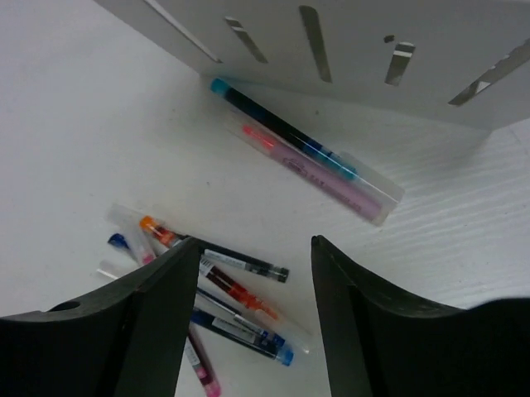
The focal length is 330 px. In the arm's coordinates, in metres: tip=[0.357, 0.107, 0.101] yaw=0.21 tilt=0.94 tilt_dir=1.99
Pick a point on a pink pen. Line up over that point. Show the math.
Pink pen: at (242, 126)
Going straight down, the gripper lands at: (287, 233)
Offset right in the picture ≈ -0.029 m
Offset up in the picture ≈ 0.072 m
Picture right, in the arm's axes = (cos(yaw), sin(yaw)) = (cos(0.21), sin(0.21)) = (0.978, 0.208)
Picture up, in the arm's axes = (-sin(yaw), cos(yaw)) = (-0.208, 0.978)
Move = offset right · picture right + offset up · picture up = -0.029 · (0.978, 0.208) + 0.072 · (-0.208, 0.978) = (-0.043, 0.064) m
New position = tip + move = (0.357, 0.107) + (-0.043, 0.064) = (0.314, 0.171) m
Distance to move = √((-0.043)² + 0.064²) = 0.077 m
Lined up before the move (within 0.02 m)? 0.077 ≥ 0.02, so no
